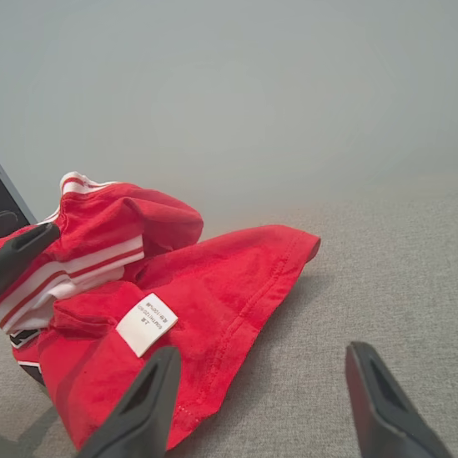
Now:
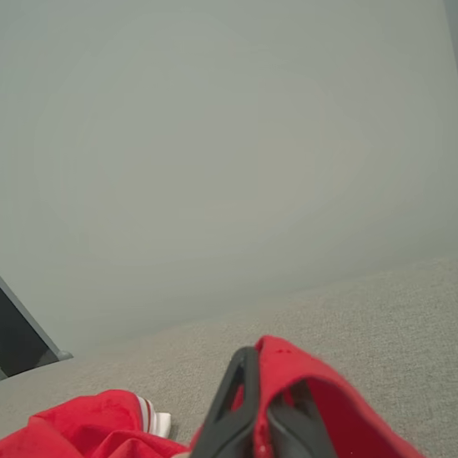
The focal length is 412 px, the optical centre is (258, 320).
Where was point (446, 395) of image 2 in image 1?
out of view
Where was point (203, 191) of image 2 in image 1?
[224, 100]
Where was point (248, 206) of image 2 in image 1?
[268, 121]
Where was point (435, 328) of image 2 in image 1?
[454, 211]
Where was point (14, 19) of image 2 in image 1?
out of view
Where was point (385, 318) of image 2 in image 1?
[406, 206]
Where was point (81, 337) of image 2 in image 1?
hidden
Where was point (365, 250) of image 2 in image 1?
[378, 178]
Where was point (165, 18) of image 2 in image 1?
out of view
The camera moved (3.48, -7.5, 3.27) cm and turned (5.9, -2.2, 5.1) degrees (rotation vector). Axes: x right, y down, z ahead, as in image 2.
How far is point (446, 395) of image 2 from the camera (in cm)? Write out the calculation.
Match in image 1: out of view, so can't triangulate
Depth ≈ 24.8 cm
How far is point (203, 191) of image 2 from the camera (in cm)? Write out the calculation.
Match in image 1: (224, 100)
Lens distortion: small
Corrected for the turn = (224, 100) rotated by (-5.9, 2.2, -5.1) degrees = (224, 155)
Parallax in y = 155 - 191 = -36 px
Pixels from centre = 155 - 320 = -165 px
Depth = (focal length · move down - pixels from centre · move ahead) / parallax = (412 · (-7.5) - (-165) · 3.27) / (-36) = (-3090 - (-539.55)) / (-36) = -2550.45 / (-36) = 70.8 cm
